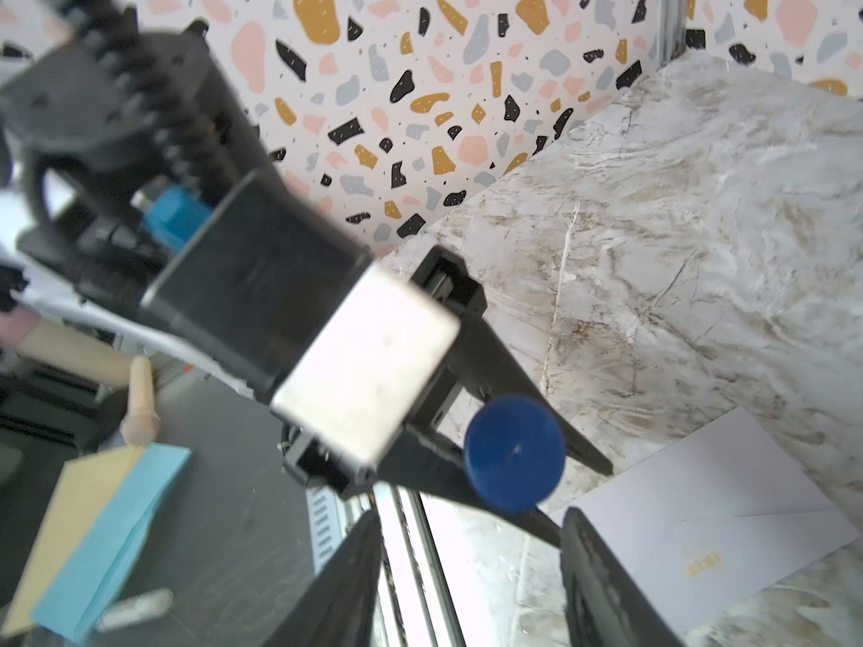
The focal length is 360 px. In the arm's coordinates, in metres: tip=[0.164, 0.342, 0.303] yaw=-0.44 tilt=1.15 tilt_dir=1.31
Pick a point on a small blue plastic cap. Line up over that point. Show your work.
Small blue plastic cap: pixel (513, 436)
Going straight down, the gripper lands at: (467, 527)
Gap right in the image ~ 0.017 m
Gap up in the image ~ 0.015 m
Image right, in the arm's axes = (cos(yaw), sin(yaw)) = (cos(-0.44), sin(-0.44)) = (0.905, -0.426)
Image up, in the arm's axes = (-sin(yaw), cos(yaw)) = (0.426, 0.905)
Move = gap right * image right + gap up * image up = 0.017 * (0.905, -0.426) + 0.015 * (0.426, 0.905) = (0.022, 0.006) m
Goal = tip + move = (0.164, 0.342) + (0.022, 0.006) = (0.186, 0.348) m
Distance to move = sqrt(0.022**2 + 0.006**2) = 0.023 m
Lined up before the move (within 0.02 m)? 0.023 >= 0.02, so no
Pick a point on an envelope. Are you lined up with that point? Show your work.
Envelope: pixel (714, 517)
Going straight down, the gripper lands at: (467, 527)
Gap right in the image ~ 0.105 m
Gap up in the image ~ 0.042 m
Image right, in the arm's axes = (cos(yaw), sin(yaw)) = (cos(-0.44), sin(-0.44)) = (0.905, -0.426)
Image up, in the arm's axes = (-sin(yaw), cos(yaw)) = (0.426, 0.905)
Move = gap right * image right + gap up * image up = 0.105 * (0.905, -0.426) + 0.042 * (0.426, 0.905) = (0.113, -0.007) m
Goal = tip + move = (0.164, 0.342) + (0.113, -0.007) = (0.277, 0.335) m
Distance to move = sqrt(0.113**2 + (-0.007)**2) = 0.113 m
Lined up (within 0.02 m)? 0.113 >= 0.02, so no
